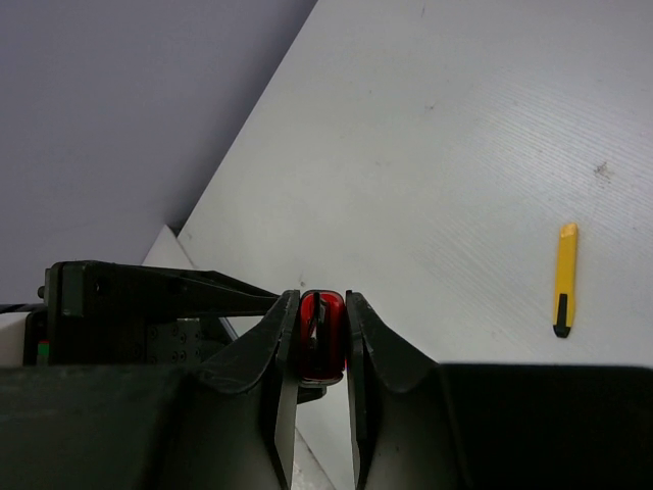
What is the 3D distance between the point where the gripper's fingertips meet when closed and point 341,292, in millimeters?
358

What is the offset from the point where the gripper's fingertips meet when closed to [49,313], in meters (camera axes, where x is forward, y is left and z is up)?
(0.012, 0.111, -0.008)

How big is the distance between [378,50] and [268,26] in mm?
218

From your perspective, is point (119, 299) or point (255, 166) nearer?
point (119, 299)

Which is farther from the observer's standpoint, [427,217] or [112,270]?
[427,217]

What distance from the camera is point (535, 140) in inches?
15.58

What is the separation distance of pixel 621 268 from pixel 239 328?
0.474 m

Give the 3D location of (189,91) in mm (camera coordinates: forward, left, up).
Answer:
(635, 212, 241)

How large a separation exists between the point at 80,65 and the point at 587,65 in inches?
23.50

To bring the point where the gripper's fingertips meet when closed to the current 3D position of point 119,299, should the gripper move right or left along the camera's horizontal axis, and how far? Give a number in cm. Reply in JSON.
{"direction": "left", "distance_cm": 8.6}

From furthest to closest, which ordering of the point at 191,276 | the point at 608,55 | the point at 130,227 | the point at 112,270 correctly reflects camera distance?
the point at 130,227
the point at 608,55
the point at 191,276
the point at 112,270

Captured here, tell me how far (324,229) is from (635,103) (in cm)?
34.6

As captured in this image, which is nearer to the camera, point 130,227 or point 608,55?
point 608,55

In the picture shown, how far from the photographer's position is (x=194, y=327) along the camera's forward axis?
0.754 feet

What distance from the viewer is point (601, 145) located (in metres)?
0.361

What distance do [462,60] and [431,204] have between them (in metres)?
0.169

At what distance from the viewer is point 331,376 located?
0.391ft

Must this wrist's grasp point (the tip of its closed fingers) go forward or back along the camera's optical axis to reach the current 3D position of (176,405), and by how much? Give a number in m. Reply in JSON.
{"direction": "back", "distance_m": 0.114}

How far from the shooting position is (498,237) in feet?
1.321

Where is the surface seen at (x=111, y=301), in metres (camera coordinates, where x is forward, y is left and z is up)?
(0.167, 0.088, -0.024)

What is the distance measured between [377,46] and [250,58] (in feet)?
0.768

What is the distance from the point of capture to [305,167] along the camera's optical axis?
22.59 inches

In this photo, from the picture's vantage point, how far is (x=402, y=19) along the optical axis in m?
0.514

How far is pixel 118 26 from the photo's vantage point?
52.5 centimetres

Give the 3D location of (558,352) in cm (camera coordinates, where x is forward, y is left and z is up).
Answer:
(35.6, -21.1, -9.8)

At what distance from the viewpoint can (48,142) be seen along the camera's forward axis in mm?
563

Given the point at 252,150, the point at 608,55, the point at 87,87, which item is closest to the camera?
the point at 608,55
